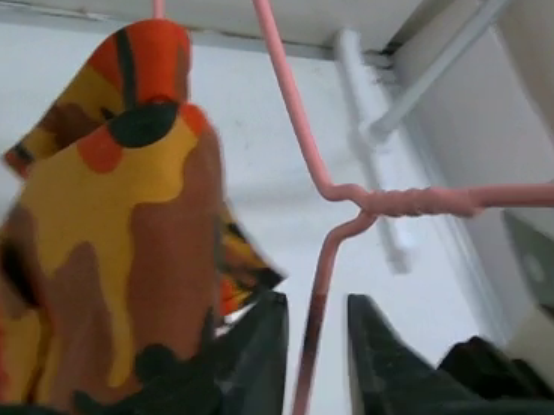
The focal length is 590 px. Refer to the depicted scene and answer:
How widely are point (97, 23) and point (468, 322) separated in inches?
22.80

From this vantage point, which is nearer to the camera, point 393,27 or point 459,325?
point 459,325

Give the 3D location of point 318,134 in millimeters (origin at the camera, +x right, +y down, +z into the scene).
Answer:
(56, -95, 781)

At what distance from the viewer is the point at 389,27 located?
2.942 ft

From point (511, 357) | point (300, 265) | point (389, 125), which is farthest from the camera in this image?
point (389, 125)

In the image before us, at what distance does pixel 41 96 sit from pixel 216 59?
0.23 meters

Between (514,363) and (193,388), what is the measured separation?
136 mm

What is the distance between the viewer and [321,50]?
874mm

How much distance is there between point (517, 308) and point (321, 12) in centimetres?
49.1

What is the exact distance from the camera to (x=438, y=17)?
917 millimetres

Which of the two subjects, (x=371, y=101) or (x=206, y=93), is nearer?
(x=206, y=93)

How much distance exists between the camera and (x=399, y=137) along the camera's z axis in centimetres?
86.6

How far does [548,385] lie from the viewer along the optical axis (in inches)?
6.87

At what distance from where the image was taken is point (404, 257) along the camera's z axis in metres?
0.74

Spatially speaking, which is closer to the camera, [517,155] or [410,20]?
[517,155]

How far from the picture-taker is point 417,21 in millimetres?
929

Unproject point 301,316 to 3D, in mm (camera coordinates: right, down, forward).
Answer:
(27, 118, 633)

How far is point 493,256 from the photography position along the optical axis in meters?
0.82

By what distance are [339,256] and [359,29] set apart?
374 millimetres

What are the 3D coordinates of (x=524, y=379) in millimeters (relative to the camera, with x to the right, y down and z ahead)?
(79, 55, 179)

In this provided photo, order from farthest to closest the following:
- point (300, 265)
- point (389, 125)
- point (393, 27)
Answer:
point (393, 27) > point (389, 125) > point (300, 265)

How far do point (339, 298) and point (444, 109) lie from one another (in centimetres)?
39.4

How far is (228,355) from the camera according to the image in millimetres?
110
